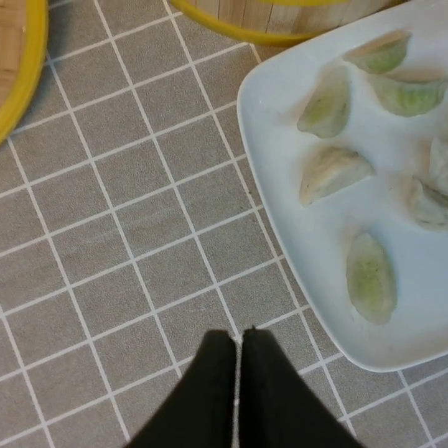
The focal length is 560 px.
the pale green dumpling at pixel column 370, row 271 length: 6 centimetres
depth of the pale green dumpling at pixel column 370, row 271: 38 centimetres
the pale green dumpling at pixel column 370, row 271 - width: 3 centimetres
